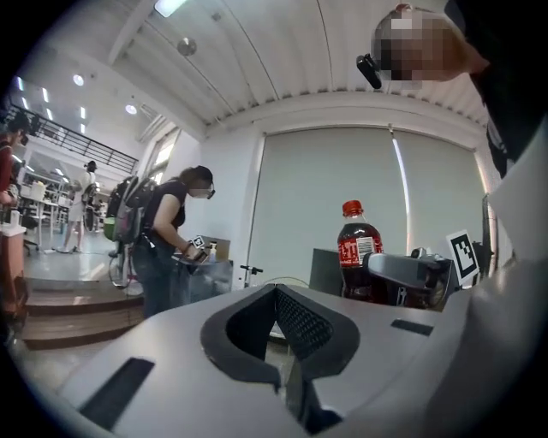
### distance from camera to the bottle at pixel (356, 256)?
0.14 metres.

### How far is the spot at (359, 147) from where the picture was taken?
1.25 metres.

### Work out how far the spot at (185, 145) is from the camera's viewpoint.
2.21 metres.

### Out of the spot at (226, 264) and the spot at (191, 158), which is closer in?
The spot at (226, 264).

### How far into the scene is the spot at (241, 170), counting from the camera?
1.51 metres.

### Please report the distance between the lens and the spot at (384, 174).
1.12 metres.

